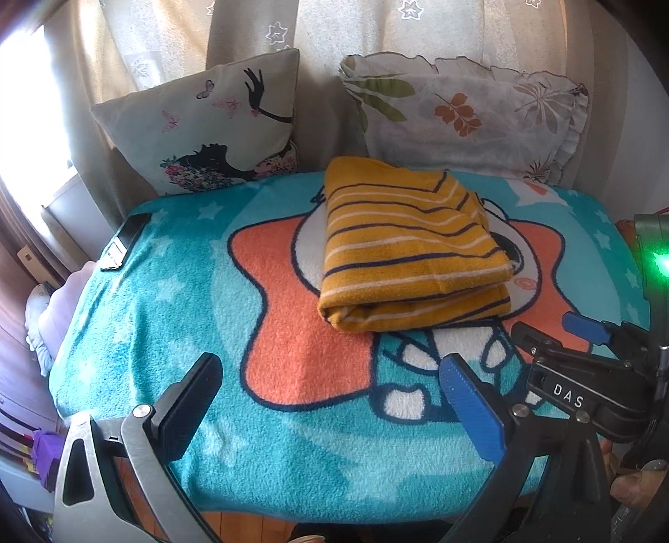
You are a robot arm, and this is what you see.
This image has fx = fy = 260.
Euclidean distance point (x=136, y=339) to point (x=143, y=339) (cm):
1.0
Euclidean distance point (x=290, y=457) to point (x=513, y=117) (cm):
54.9
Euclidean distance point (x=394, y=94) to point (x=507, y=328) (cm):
35.4
